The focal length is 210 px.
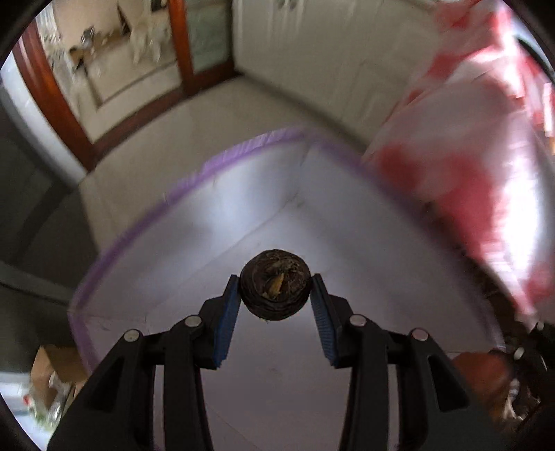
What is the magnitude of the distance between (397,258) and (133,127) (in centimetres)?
131.8

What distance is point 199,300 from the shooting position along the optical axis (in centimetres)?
21.1

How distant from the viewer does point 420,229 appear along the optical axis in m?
0.14

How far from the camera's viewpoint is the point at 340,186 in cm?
17.7

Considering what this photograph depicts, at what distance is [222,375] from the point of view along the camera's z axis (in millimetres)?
182

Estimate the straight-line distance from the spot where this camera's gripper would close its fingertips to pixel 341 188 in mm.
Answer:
102

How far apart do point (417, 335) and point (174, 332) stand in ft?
0.33

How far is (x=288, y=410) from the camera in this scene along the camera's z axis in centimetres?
16.9

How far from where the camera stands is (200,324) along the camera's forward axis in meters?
0.08

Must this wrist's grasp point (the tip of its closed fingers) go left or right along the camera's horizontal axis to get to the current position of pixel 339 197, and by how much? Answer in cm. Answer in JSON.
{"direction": "right", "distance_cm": 5.7}

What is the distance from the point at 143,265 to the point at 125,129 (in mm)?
1223

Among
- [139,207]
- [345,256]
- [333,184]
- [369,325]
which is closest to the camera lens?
[369,325]

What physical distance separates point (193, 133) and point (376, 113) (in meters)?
0.81

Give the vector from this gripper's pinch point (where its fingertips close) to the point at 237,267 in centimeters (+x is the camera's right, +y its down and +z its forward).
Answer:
(-4.3, 0.7, 9.8)

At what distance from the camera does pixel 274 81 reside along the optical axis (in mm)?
931

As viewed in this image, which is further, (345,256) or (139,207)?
(139,207)

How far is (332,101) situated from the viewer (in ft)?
2.58

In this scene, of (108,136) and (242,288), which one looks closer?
(242,288)

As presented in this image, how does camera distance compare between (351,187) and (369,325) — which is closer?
(369,325)

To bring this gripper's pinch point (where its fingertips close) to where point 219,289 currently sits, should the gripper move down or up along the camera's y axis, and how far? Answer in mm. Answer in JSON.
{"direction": "down", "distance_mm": 31}

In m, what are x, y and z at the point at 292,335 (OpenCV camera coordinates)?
(0.017, 0.112, 0.203)

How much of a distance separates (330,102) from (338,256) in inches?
32.60

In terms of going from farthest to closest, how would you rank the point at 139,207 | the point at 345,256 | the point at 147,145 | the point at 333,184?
1. the point at 147,145
2. the point at 139,207
3. the point at 345,256
4. the point at 333,184

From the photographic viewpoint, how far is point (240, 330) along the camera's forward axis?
203 mm

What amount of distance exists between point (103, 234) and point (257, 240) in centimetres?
83.5

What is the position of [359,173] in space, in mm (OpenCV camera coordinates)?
(63, -42, 152)

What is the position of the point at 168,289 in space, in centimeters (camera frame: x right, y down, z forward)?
(-11.7, 6.6, 20.4)
